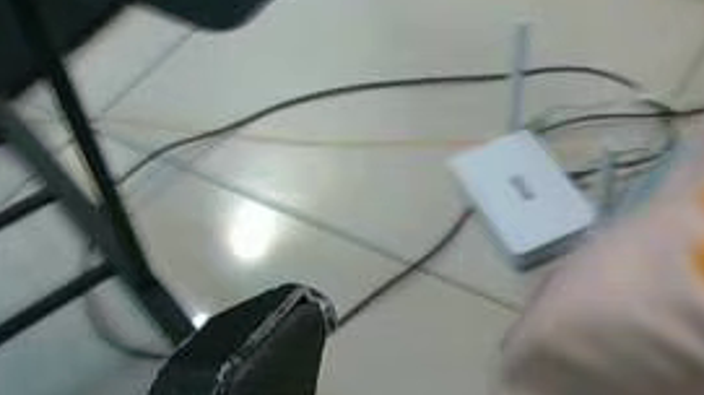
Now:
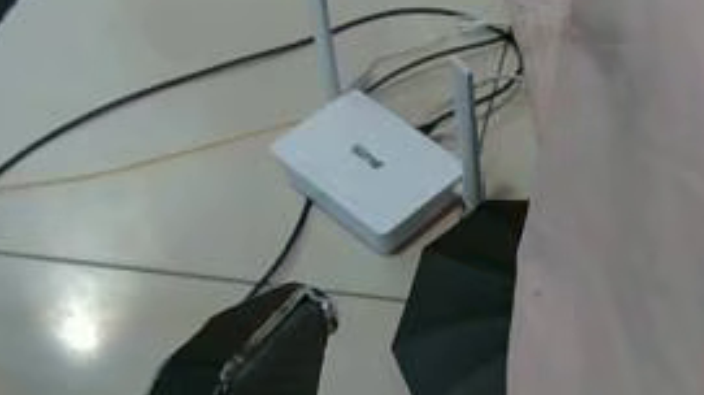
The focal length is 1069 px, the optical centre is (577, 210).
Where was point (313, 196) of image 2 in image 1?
[471, 207]
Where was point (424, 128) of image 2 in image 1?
[574, 175]
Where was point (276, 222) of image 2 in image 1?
[439, 221]
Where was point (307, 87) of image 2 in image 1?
[492, 115]
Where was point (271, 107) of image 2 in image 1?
[460, 124]
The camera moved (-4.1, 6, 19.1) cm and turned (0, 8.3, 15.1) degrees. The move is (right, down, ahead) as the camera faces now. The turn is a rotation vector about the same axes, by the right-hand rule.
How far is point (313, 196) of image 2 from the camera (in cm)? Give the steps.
In image 1: (471, 207)
Lens distortion: small
Without the rotation = (471, 207) rotated by (0, -8.3, -15.1) degrees = (316, 256)
Disparity in y = 256 − 196 = 60 px
Pixels from centre = 256 − 210 = 46 px
Depth = (focal length × move down − pixels from centre × move ahead) / disparity = (1069 × 6 − 46 × 19.1) / 60 = (6414 − 878.6) / 60 = 5535.4 / 60 = 92.3 cm
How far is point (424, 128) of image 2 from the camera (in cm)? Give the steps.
In image 1: (574, 175)
Lens distortion: small
Without the rotation = (574, 175) rotated by (0, -8.3, -15.1) degrees = (411, 197)
Disparity in y = 197 − 128 = 69 px
Pixels from centre = 197 − 210 = -13 px
Depth = (focal length × move down − pixels from centre × move ahead) / disparity = (1069 × 6 − (-13) × 19.1) / 69 = (6414 − (-248.3)) / 69 = 6662.3 / 69 = 96.6 cm
